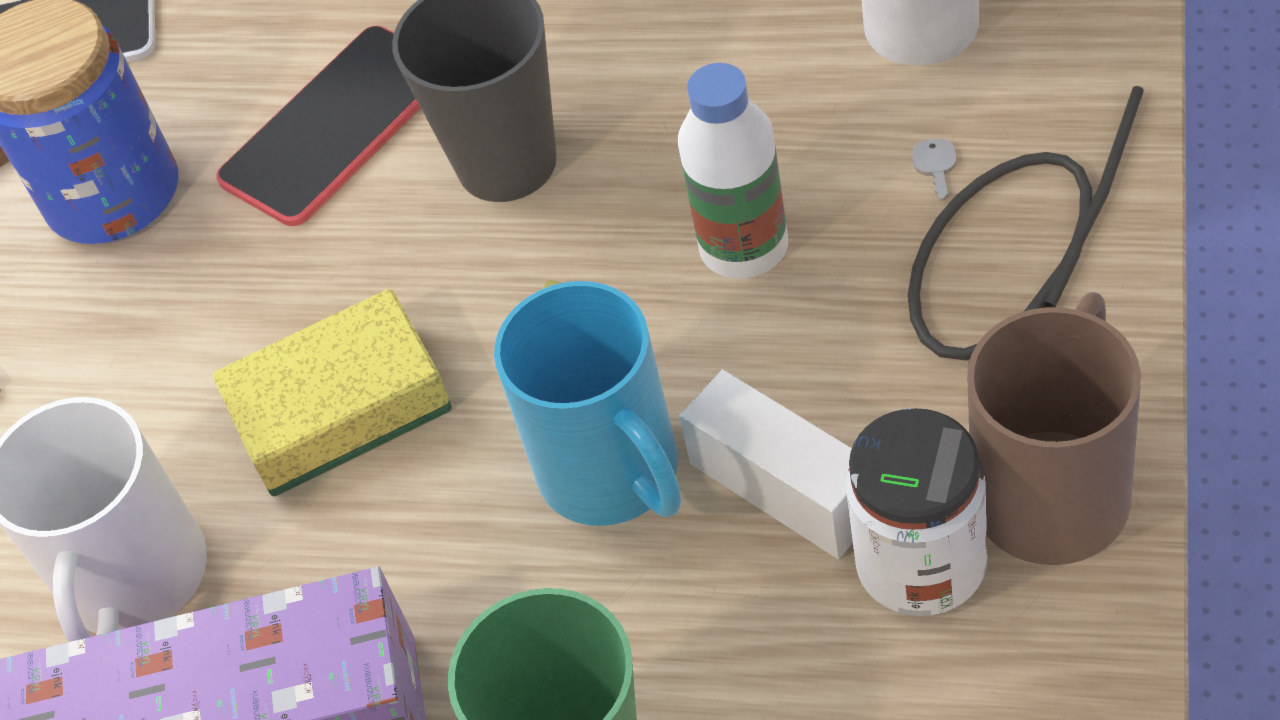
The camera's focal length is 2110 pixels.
[INFO] depth reading for the phone @ (323, 132): 125.9 centimetres
[INFO] the mug @ (112, 548) depth (from camera): 102.4 centimetres
[INFO] the spot at (104, 395) / the mug @ (112, 548) distance: 17.4 centimetres
[INFO] 3D dist the spot at (1040, 342) to the phone @ (323, 132): 47.4 centimetres
